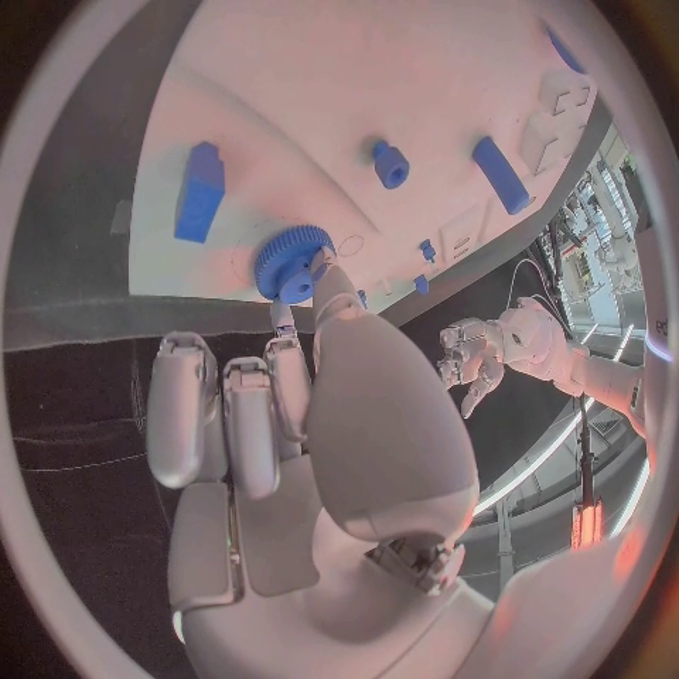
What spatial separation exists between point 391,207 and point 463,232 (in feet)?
0.45

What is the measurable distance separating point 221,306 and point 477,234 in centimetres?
31.3

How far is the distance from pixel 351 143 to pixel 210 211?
0.199ft

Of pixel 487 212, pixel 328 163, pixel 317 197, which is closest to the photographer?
pixel 328 163

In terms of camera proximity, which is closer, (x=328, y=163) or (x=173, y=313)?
(x=328, y=163)

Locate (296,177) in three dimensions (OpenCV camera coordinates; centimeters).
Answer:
(-1.8, -6.5, 8.1)

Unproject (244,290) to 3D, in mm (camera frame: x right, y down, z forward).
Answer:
(-75, -33, 148)

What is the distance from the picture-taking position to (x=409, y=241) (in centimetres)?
17.9

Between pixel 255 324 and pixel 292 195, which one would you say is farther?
pixel 255 324

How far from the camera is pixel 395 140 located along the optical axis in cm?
6.8

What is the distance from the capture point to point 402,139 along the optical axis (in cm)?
6.8

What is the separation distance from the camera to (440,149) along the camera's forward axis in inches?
2.94

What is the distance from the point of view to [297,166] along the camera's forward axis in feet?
0.25

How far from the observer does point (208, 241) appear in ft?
0.29

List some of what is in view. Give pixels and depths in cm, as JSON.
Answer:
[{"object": "blue block", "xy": [198, 193], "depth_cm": 4.4}, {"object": "gear", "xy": [293, 263], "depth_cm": 11.9}]

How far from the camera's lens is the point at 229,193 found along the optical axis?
0.237ft

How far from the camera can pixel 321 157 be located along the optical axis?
2.68 inches

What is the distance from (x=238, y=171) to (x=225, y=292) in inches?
3.56
